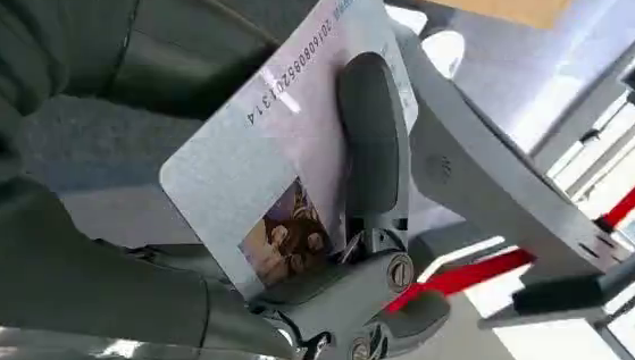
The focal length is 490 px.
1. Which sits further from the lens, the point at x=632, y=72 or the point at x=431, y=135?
the point at x=632, y=72
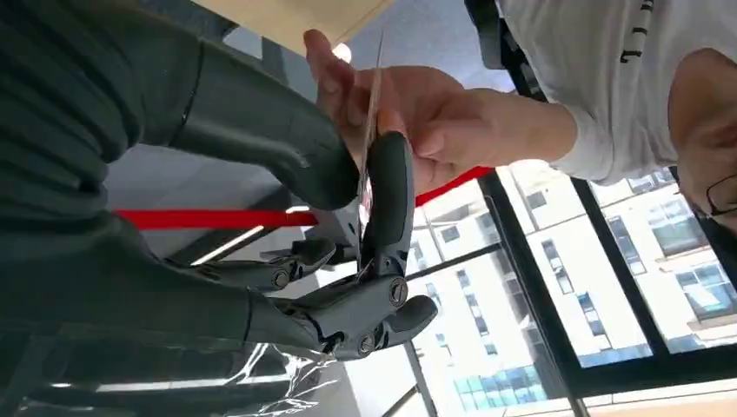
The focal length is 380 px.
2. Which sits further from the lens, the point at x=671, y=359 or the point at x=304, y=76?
the point at x=671, y=359
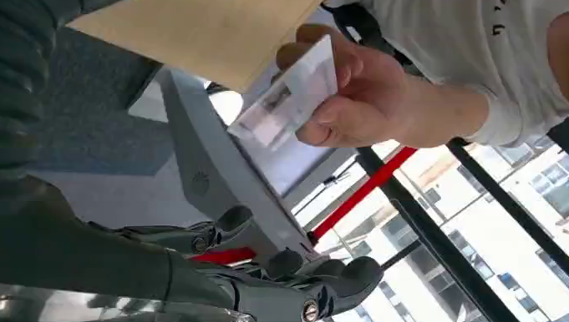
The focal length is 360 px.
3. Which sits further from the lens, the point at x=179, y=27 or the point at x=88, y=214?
the point at x=88, y=214
